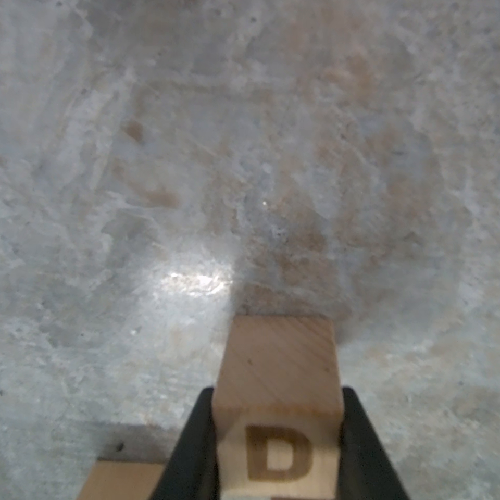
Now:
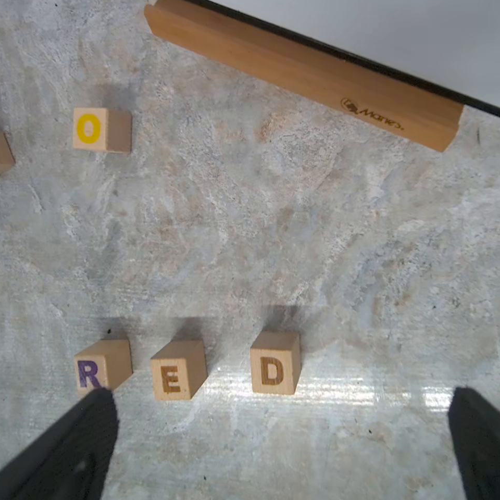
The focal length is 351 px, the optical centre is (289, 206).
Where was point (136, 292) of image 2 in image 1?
[193, 387]
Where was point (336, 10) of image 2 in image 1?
out of view
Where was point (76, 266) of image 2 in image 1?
[13, 315]
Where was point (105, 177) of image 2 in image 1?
[97, 75]
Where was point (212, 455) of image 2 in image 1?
out of view
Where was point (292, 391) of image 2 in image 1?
out of view
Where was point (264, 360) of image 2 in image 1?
out of view
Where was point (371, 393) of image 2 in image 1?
out of view
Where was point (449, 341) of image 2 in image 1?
out of view
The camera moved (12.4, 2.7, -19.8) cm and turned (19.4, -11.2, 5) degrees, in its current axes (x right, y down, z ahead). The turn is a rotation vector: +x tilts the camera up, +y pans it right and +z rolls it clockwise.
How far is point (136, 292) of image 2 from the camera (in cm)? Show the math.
In image 1: (193, 387)
Lens distortion: small, but non-square pixels can throw off triangulation
Depth ≈ 29.3 cm
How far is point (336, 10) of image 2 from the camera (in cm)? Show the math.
In image 1: out of view, so can't triangulate
Depth ≈ 17.2 cm
